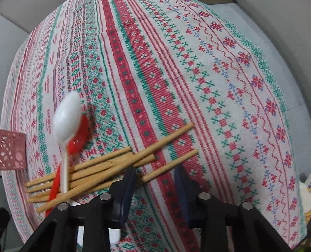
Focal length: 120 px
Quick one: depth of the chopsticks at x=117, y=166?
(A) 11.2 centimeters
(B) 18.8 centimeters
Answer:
(A) 11.2 centimeters
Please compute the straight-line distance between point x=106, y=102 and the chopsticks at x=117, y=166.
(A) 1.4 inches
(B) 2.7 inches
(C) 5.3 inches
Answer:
(B) 2.7 inches
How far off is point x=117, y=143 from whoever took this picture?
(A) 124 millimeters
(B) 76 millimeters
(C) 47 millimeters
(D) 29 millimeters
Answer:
(A) 124 millimeters
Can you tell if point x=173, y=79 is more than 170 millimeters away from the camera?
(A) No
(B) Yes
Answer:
(A) No
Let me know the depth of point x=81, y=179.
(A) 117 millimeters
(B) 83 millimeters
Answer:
(A) 117 millimeters
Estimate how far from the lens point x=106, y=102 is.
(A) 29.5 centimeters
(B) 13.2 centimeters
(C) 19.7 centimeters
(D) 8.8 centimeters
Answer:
(B) 13.2 centimeters
